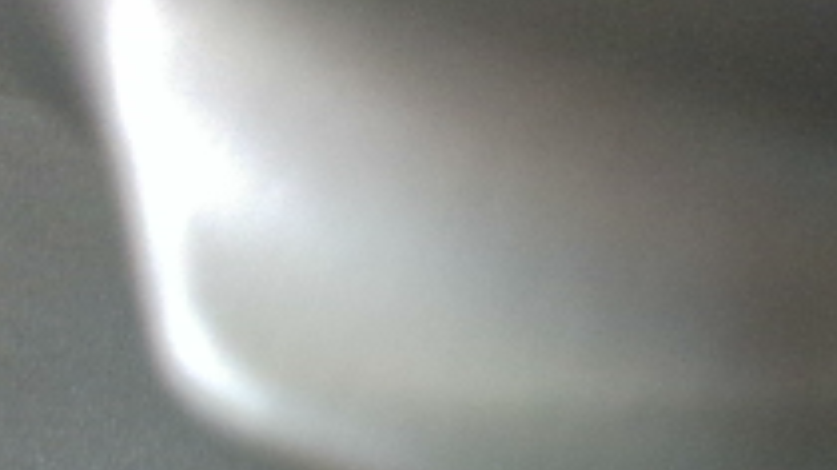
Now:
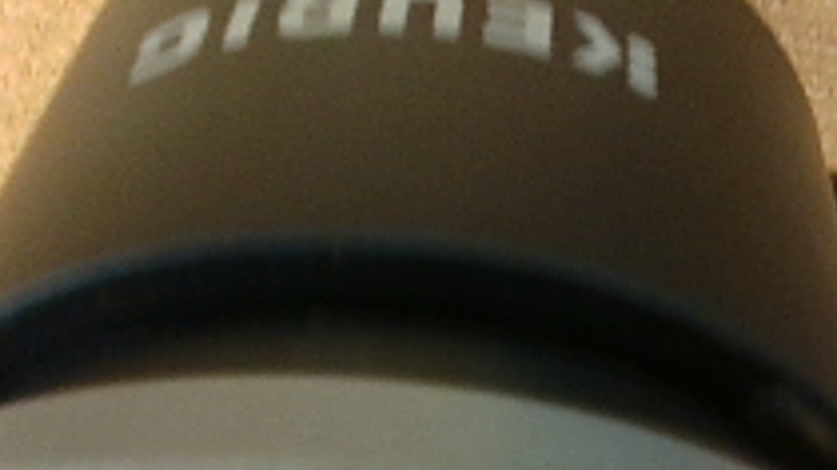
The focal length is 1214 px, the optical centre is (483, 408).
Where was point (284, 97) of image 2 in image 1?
out of view
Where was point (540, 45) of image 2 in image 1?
out of view
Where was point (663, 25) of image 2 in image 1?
out of view
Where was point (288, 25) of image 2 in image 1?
out of view
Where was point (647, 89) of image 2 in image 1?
out of view
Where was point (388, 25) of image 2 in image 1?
out of view
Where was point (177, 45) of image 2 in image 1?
out of view
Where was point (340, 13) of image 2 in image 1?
out of view
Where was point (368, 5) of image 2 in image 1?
out of view
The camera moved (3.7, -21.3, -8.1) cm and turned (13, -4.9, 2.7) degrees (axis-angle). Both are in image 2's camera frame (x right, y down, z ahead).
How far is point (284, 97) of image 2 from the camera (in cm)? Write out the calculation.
Same point in image 1: out of view, so can't triangulate
Estimated depth ≈ 11.6 cm
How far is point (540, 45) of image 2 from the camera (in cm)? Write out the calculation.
Same point in image 1: out of view, so can't triangulate
Estimated depth ≈ 12.5 cm
